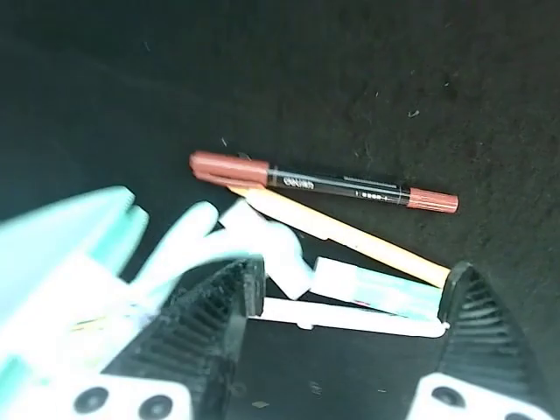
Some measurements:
Tell me the distance from the viewpoint to the point at (262, 17).
20.3 centimeters
Tell me the distance from the viewpoint to the point at (357, 280).
22.7 centimeters
Tell me the distance from the viewpoint to the point at (382, 388).
25.3 centimeters
Tell me the distance from the viewpoint to the point at (138, 195).
23.3 centimeters
